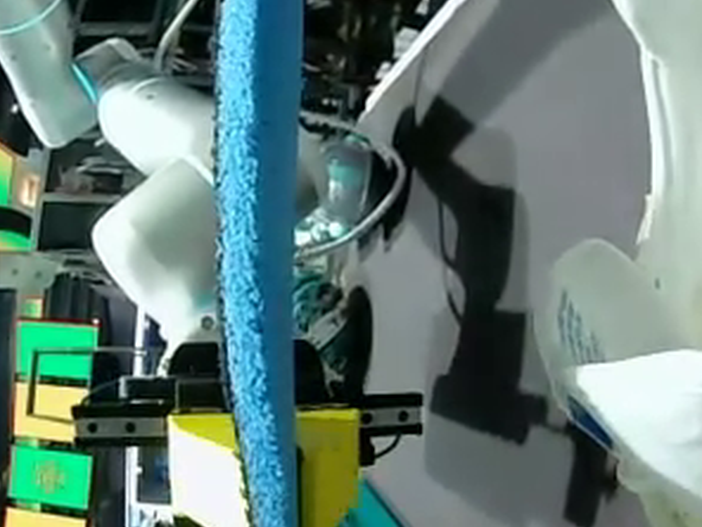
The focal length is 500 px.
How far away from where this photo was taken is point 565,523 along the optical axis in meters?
0.269

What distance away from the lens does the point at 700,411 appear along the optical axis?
0.212 feet

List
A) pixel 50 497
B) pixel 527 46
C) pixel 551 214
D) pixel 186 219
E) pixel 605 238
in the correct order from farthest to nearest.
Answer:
1. pixel 50 497
2. pixel 527 46
3. pixel 551 214
4. pixel 186 219
5. pixel 605 238

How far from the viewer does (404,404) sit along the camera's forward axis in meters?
0.193

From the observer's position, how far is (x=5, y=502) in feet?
17.133

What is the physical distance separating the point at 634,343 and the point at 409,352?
1.591 feet

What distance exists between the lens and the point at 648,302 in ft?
0.391

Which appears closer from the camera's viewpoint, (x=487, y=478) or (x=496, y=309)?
(x=487, y=478)

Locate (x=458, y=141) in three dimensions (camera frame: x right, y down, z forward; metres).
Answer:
(0.117, -0.135, 0.527)

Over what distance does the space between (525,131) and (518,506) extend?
0.296 metres

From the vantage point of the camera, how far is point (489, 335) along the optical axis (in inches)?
16.38

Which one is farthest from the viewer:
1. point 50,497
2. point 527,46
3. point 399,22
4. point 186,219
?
point 50,497

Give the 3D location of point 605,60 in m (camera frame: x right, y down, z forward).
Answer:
(0.176, -0.148, 0.297)

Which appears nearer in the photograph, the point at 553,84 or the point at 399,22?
the point at 553,84

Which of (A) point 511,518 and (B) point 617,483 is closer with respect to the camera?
(B) point 617,483

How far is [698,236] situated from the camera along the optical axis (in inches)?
6.04

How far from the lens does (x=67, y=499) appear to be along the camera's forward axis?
5.545 m

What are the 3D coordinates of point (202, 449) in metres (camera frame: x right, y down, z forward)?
(-0.031, 0.039, 0.097)

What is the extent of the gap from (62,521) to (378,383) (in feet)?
22.881

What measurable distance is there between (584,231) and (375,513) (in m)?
0.402

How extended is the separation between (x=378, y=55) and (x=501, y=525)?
303.9 cm

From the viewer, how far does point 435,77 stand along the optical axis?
0.614 meters

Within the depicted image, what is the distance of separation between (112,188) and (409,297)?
190.5 centimetres
